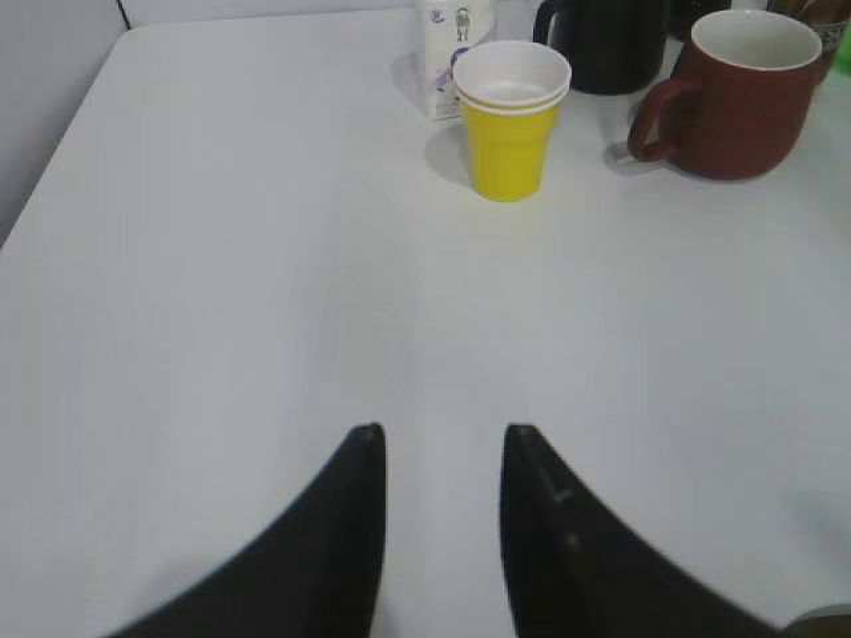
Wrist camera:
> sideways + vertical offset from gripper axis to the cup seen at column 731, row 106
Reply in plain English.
Shift 18.3 cm right and 3.9 cm up.
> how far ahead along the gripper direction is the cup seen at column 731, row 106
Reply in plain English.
Approx. 32.2 cm.
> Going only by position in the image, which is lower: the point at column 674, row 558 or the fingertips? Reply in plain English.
The point at column 674, row 558 is lower in the image.
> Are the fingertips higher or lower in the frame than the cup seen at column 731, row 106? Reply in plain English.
In the frame, the fingertips appear lower than the cup seen at column 731, row 106.
